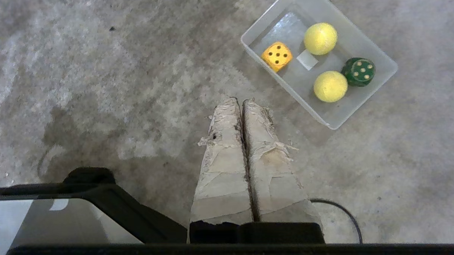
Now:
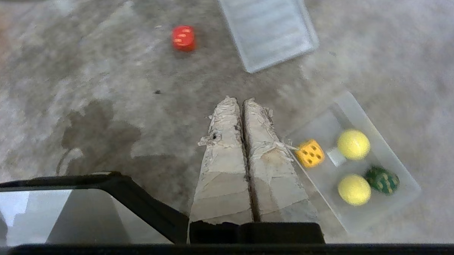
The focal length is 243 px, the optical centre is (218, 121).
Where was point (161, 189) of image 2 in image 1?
[131, 130]
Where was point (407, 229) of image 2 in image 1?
[395, 123]
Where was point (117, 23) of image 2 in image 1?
out of view
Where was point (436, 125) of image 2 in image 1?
[405, 9]
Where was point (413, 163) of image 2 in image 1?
[388, 53]
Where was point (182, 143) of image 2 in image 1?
[146, 76]
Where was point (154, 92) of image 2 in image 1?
[109, 30]
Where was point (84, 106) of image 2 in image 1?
[40, 58]
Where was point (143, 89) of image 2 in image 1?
[97, 29]
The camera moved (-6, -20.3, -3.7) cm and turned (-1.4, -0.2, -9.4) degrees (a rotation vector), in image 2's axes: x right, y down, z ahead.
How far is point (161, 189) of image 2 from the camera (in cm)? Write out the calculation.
Match in image 1: (131, 130)
Lens distortion: small
With the camera's turn undone = (131, 130) rotated by (1.4, 0.2, 9.4) degrees = (132, 110)
Disparity in y = 110 - 189 = -79 px
Pixels from centre = 110 - 121 = -11 px
Depth = (focal length * move down - pixels from centre * move ahead) / disparity = (243 * (-20.3) - (-11) * (-3.7)) / (-79) = (-4932.9 - 40.7) / (-79) = -4973.6 / (-79) = 63.0 cm
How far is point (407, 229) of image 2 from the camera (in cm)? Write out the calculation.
Match in image 1: (395, 123)
Lens distortion: small
With the camera's turn undone = (395, 123) rotated by (1.4, 0.2, 9.4) degrees = (394, 146)
Disparity in y = 146 - 229 = -83 px
Pixels from centre = 146 - 121 = 25 px
Depth = (focal length * move down - pixels from centre * move ahead) / disparity = (243 * (-20.3) - 25 * (-3.7)) / (-83) = (-4932.9 - (-92.5)) / (-83) = -4840.4 / (-83) = 58.3 cm
